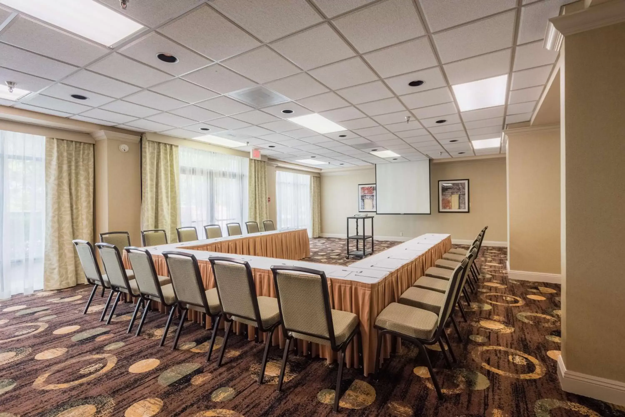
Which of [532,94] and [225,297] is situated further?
[532,94]

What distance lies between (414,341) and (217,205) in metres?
6.19

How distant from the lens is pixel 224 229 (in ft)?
25.2

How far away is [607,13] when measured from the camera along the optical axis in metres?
1.89

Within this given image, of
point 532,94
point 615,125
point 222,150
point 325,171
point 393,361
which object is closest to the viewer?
point 615,125

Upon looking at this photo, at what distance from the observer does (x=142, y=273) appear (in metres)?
2.93

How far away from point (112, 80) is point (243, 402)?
346cm

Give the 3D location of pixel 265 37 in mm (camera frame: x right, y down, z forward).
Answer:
(-384, -1403, 2357)

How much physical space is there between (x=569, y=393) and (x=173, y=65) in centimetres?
424

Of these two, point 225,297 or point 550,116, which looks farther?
point 550,116

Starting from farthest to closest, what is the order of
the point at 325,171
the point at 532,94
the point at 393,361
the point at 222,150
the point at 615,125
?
1. the point at 325,171
2. the point at 222,150
3. the point at 532,94
4. the point at 393,361
5. the point at 615,125

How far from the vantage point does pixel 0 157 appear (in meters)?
4.35

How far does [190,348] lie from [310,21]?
3.03 m

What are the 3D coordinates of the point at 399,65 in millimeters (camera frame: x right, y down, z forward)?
(863, -1426, 2863)

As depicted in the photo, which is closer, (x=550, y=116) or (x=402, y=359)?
(x=402, y=359)

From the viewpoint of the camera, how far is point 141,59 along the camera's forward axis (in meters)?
2.71

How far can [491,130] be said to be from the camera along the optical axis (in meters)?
5.50

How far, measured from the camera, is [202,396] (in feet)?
6.68

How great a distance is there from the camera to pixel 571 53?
2.03 metres

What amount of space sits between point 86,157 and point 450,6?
6.02m

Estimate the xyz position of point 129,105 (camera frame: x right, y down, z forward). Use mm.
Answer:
(-2541, -1431, 3988)

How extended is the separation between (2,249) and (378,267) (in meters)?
5.54

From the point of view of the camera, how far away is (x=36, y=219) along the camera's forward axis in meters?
4.70
